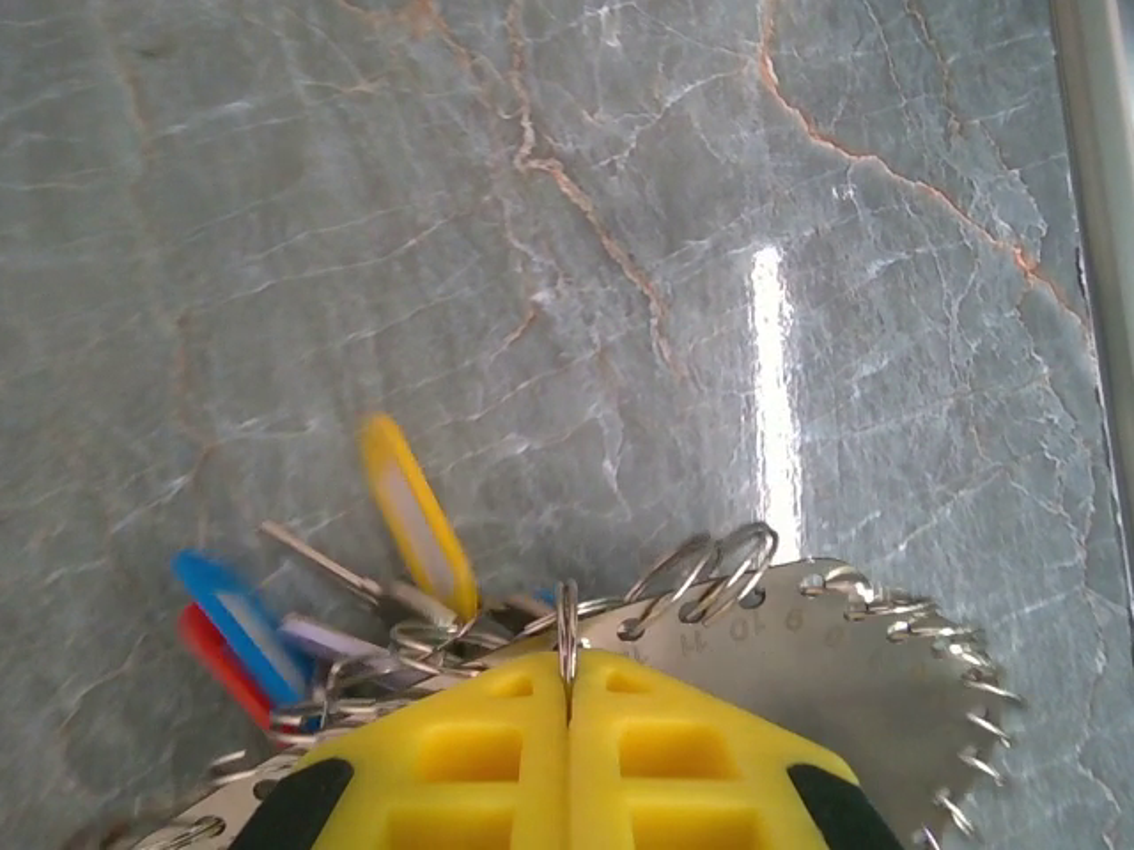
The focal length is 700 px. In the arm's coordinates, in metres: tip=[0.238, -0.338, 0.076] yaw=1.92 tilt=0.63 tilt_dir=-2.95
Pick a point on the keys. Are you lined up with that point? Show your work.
Keys: at (417, 514)
Going straight down, the gripper lands at: (543, 635)
Error right in the image ≈ -0.028 m
Error up in the image ≈ 0.026 m
Image right, in the arm's axes = (cos(yaw), sin(yaw)) = (cos(1.92), sin(1.92)) = (-0.342, 0.940)
Image up, in the arm's axes = (-sin(yaw), cos(yaw)) = (-0.940, -0.342)
Move = error right * image right + error up * image up = -0.028 * (-0.342, 0.940) + 0.026 * (-0.940, -0.342) = (-0.015, -0.035) m
New position = tip + move = (0.238, -0.338) + (-0.015, -0.035) = (0.223, -0.373) m
Distance to move = sqrt((-0.015)^2 + (-0.035)^2) = 0.038 m
Lined up (within 0.02 m)? 0.038 >= 0.02, so no
